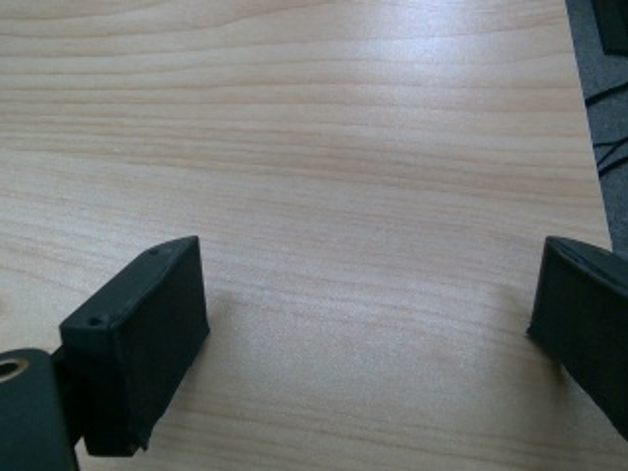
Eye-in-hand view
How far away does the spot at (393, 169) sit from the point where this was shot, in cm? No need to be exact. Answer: 12
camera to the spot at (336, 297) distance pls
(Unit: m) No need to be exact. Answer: 0.11
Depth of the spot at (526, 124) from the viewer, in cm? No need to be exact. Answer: 13
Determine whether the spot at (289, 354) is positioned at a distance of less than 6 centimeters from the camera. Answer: no
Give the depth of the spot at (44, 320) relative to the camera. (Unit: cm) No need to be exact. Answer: 11
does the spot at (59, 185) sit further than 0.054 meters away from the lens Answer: yes
